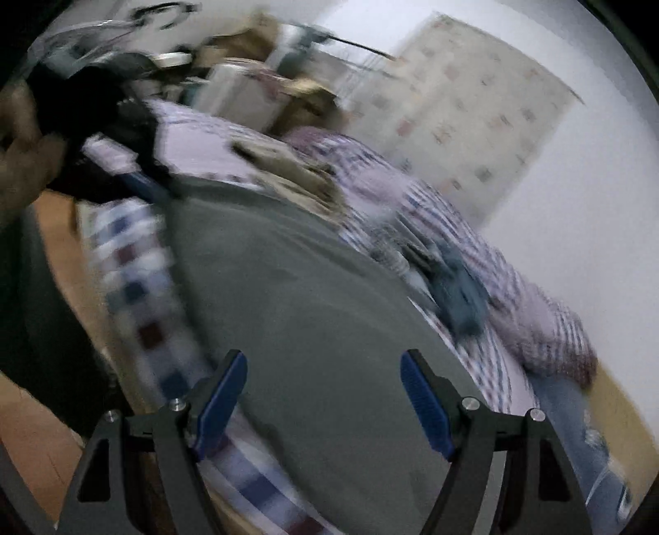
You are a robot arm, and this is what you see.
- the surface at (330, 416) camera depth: 18 centimetres
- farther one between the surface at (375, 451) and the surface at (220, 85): the surface at (220, 85)
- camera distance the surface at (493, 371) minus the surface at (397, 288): 12 centimetres
